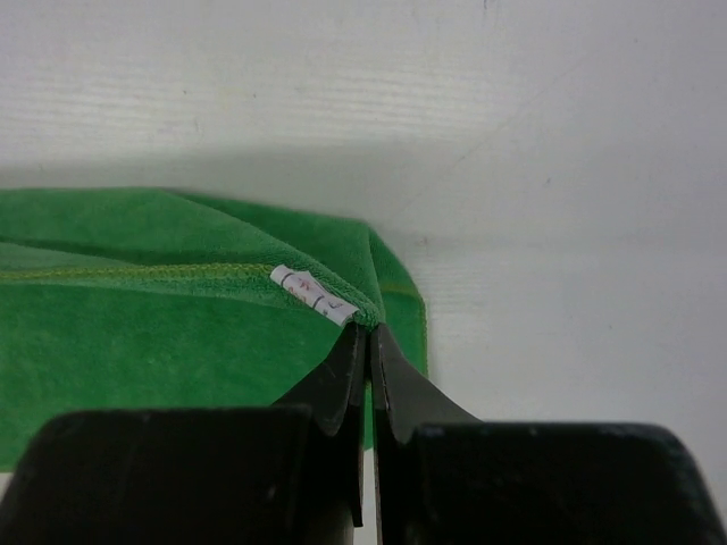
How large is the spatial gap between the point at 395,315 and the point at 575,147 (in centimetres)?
13.4

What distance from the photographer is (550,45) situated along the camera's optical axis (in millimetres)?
225

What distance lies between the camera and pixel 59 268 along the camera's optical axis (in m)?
0.226

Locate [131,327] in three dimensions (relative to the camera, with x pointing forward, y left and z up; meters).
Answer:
(0.267, 0.145, -0.029)

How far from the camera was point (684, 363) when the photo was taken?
27.6cm

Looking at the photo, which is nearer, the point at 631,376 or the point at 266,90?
the point at 266,90

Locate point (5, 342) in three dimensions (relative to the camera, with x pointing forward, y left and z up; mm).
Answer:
(266, 222, -38)

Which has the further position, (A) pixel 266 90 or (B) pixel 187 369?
(B) pixel 187 369

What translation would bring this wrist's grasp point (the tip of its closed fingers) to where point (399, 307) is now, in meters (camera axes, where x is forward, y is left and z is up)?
(0.109, -0.017, 0.002)

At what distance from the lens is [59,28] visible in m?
0.219

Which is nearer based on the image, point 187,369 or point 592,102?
point 592,102

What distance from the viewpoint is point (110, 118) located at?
23.1cm

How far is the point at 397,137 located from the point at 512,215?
0.077 metres

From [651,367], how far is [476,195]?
15.7 centimetres

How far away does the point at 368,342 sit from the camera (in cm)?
12.5

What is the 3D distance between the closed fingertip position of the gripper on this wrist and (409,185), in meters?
0.118

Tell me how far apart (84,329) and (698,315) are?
0.370 meters

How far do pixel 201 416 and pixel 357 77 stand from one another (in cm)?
22.4

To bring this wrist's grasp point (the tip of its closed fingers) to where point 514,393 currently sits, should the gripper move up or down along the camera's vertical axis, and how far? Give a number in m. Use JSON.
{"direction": "down", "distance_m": 0.053}

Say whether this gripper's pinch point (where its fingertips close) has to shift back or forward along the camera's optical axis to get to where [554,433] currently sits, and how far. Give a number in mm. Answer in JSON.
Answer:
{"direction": "back", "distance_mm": 116}

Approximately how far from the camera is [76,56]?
222 mm

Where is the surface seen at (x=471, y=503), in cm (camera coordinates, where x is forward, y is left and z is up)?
(3.0, -0.7, -1.5)

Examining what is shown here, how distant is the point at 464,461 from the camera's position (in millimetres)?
32

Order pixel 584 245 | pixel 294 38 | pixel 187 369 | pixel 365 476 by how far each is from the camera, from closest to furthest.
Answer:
pixel 365 476 < pixel 294 38 < pixel 584 245 < pixel 187 369

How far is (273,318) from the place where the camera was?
0.865ft

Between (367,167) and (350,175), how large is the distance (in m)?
0.010

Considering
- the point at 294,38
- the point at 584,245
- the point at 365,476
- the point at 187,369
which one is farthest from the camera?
the point at 187,369
